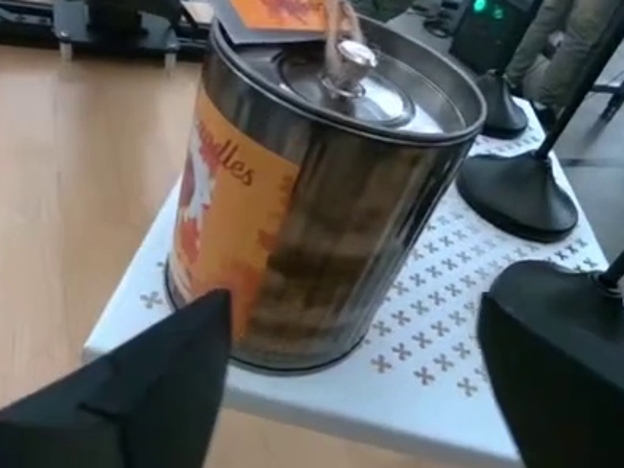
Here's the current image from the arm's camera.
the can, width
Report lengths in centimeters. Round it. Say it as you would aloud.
seven centimetres
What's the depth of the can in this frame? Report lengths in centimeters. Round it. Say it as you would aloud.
eleven centimetres
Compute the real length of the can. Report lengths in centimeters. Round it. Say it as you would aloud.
ten centimetres
